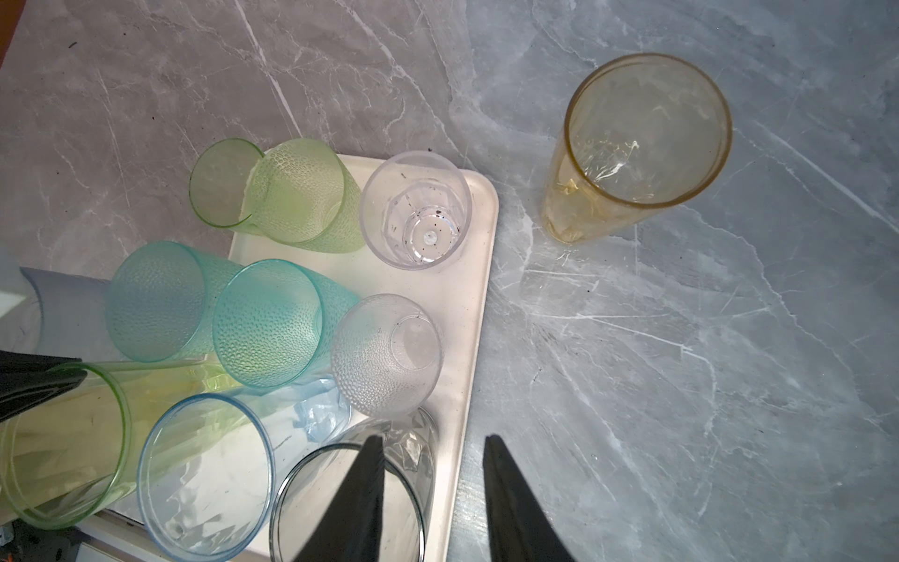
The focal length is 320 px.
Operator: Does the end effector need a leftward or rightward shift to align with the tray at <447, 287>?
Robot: Right
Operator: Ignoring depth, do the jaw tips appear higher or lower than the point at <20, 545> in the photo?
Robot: Higher
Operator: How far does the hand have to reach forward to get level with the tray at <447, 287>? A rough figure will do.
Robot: 0.21 m
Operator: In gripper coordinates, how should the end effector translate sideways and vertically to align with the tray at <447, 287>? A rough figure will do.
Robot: Right by 0.01 m / down by 0.06 m
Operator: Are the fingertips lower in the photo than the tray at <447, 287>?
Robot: Yes
